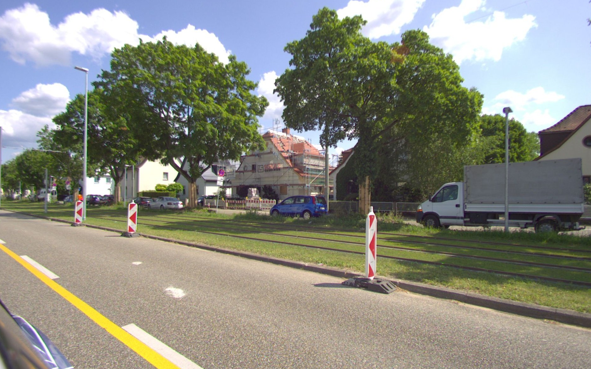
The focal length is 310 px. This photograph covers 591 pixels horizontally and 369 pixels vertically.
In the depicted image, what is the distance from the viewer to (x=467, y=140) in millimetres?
13602

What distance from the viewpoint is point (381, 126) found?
60.5 ft

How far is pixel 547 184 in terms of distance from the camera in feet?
38.2

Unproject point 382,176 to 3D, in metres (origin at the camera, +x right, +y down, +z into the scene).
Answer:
(6.51, -0.57, 23.60)

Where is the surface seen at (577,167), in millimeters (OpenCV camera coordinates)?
(9839, -584, 11133)

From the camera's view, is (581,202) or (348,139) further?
(348,139)

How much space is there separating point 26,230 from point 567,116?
34.9m

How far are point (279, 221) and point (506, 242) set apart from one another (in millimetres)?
10711

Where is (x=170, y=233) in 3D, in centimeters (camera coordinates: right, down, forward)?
(-471, 182, 1180)

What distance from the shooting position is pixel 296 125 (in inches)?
728

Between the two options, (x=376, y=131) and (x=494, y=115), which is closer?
(x=376, y=131)

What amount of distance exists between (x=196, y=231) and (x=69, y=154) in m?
44.0

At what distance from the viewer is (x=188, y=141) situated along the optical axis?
939 inches

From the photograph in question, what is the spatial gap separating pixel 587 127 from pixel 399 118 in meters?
14.7

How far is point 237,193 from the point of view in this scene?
40585 mm

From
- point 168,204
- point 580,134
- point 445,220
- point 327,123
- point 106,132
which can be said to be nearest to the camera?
point 445,220

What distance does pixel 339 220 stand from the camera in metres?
15.8

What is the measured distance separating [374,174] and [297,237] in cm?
708

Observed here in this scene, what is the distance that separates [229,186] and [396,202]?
34.2 m

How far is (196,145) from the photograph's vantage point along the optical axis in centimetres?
2436

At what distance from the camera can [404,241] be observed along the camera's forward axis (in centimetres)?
1041

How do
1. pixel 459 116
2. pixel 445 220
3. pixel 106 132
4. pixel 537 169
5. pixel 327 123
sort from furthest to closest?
1. pixel 106 132
2. pixel 327 123
3. pixel 459 116
4. pixel 445 220
5. pixel 537 169

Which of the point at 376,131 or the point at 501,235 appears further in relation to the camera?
the point at 376,131
